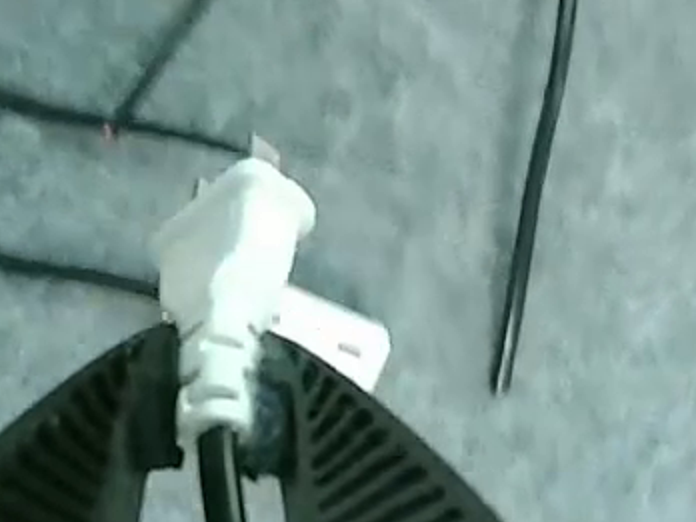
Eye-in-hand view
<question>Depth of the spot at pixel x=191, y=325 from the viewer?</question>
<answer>The depth is 12.4 cm.</answer>
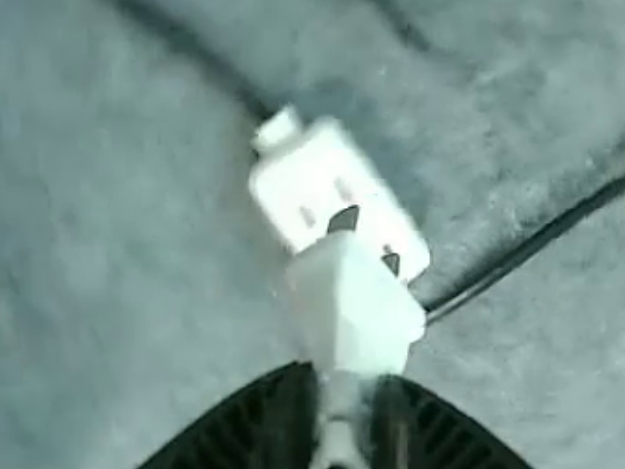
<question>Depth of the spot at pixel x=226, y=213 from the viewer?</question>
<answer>The depth is 23.8 cm.</answer>
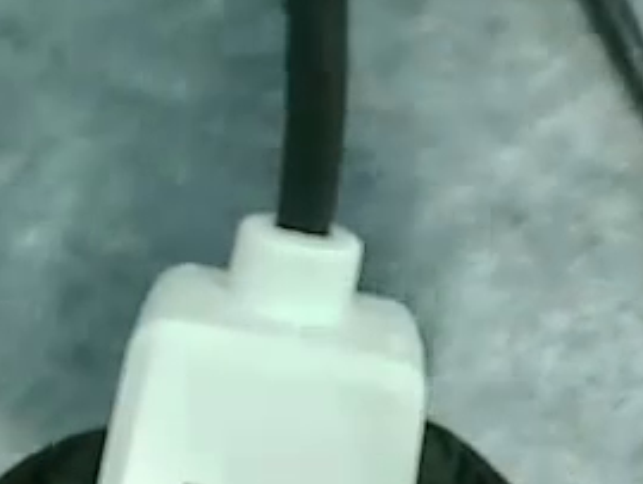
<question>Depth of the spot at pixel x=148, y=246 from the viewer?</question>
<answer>The depth is 11.1 cm.</answer>
